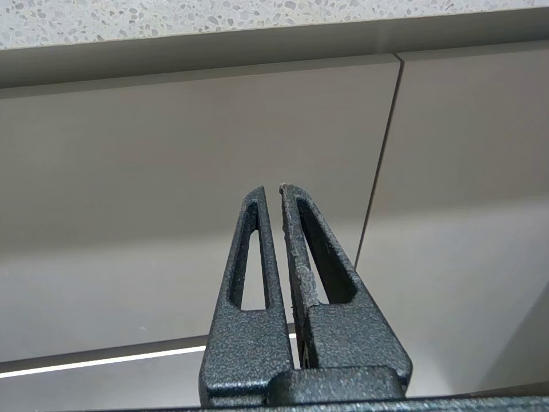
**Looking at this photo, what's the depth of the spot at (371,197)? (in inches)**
13.4 inches.

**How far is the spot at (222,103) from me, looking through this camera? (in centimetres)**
25.0 centimetres.

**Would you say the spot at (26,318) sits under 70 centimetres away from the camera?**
Yep.

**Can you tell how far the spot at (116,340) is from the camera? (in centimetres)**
42.4 centimetres.

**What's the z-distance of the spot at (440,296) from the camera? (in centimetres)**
48.7 centimetres.

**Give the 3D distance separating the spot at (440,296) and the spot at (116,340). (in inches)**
16.0 inches.

